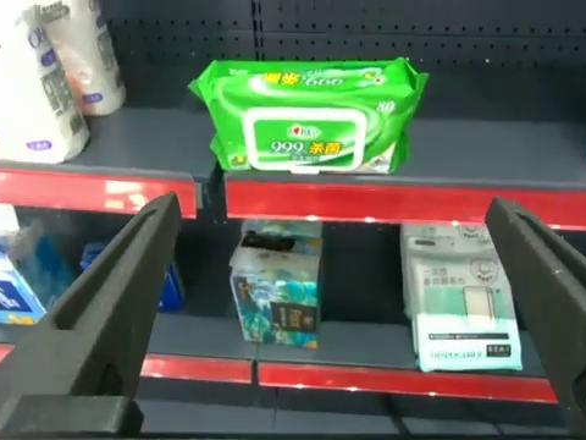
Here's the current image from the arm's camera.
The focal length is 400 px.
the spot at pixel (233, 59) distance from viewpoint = 64.2 cm
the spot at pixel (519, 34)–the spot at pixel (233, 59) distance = 43.2 cm
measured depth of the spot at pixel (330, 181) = 41.6 cm
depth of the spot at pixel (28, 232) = 68.0 cm
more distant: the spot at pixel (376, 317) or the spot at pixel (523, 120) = The spot at pixel (376, 317)
